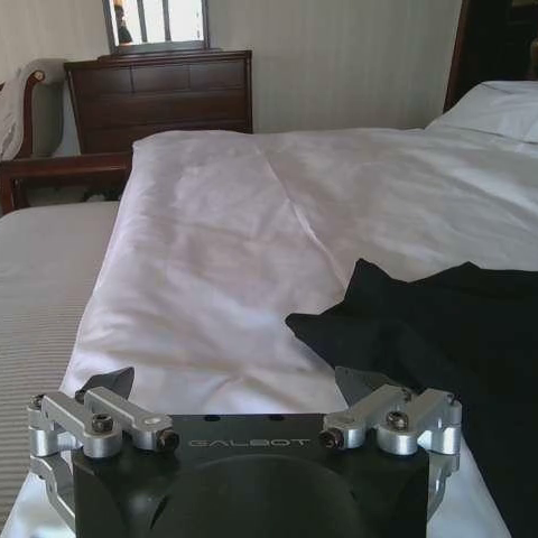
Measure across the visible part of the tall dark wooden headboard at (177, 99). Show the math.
Real size ≈ 112.6 cm
Opposite edges: (74, 106), (251, 95)
Size in pixels = sqrt((251 - 74)^2 + (106 - 95)^2) = 177 px
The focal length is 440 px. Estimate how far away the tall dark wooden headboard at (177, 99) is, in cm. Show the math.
Depth = focal length * real size / size in pixels = 440 * 112.6 / 177 = 279.9 cm
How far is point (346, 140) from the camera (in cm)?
130.7
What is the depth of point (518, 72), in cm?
304.7
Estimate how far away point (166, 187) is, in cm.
98.0
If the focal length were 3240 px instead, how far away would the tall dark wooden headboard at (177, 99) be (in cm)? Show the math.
Depth = focal length * real size / size in pixels = 3240 * 112.6 / 177 = 2061.2 cm
